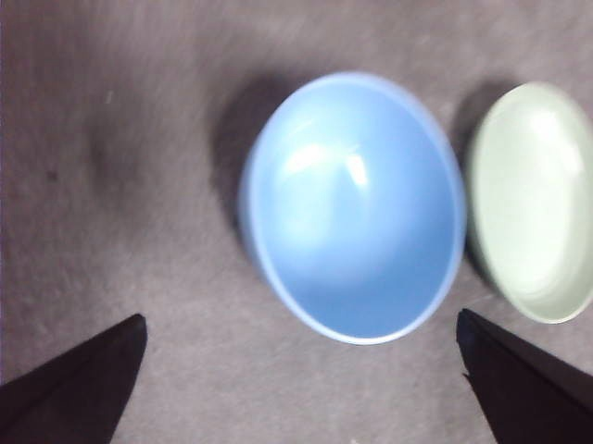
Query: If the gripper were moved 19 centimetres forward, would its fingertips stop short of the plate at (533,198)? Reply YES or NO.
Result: YES.
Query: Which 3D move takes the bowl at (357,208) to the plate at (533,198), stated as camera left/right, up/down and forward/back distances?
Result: Right 17.1 centimetres, then up 1.3 centimetres, then forward 10.9 centimetres.
